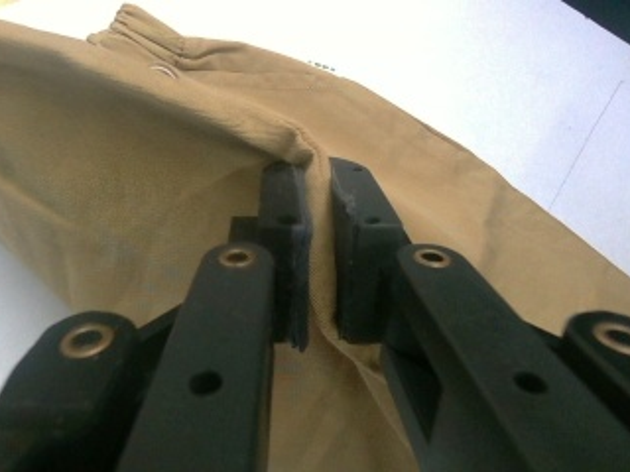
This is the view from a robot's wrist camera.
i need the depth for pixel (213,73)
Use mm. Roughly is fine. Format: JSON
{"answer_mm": 234}
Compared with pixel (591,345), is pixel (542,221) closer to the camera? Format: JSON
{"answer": false}
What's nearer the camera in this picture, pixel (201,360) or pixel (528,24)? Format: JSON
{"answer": "pixel (201,360)"}
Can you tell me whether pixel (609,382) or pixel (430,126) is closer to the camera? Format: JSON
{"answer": "pixel (609,382)"}
